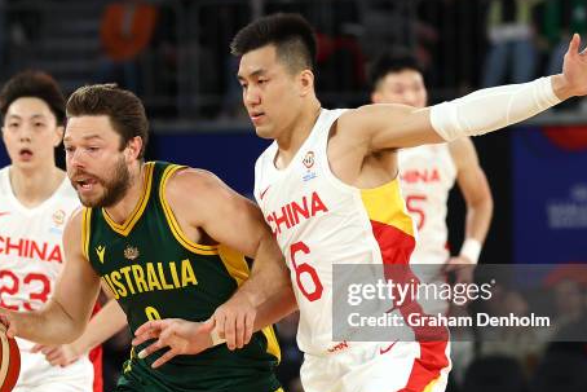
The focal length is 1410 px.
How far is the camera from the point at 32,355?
6.97 metres

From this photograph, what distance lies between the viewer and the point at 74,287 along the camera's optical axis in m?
6.05

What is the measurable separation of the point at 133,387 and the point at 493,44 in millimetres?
7233

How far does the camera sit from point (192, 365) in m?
5.83

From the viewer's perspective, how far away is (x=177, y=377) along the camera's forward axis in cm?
581

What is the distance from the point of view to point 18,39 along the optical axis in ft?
44.6

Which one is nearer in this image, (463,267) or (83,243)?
(83,243)

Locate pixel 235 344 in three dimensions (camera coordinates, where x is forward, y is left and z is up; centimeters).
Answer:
(539, 22, -57)

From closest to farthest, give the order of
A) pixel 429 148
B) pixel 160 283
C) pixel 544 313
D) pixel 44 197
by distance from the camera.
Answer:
pixel 160 283, pixel 44 197, pixel 429 148, pixel 544 313

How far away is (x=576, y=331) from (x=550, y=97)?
17.9 ft

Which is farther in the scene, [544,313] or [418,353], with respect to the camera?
[544,313]

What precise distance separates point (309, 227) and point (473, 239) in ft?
9.12

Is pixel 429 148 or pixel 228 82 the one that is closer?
pixel 429 148

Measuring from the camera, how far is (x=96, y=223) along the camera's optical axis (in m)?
5.91

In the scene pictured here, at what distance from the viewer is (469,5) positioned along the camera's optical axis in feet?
41.5

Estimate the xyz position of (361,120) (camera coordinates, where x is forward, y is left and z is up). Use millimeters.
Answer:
(5751, -276, 304)

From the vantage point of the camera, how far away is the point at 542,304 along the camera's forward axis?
1101cm

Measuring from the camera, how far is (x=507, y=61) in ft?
40.7

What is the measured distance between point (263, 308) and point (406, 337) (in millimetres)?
618

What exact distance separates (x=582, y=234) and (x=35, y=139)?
5.96m

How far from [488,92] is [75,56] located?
9.27 m

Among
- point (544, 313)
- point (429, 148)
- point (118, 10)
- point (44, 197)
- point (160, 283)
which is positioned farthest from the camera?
point (118, 10)

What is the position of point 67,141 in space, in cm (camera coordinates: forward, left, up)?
(571, 91, 22)
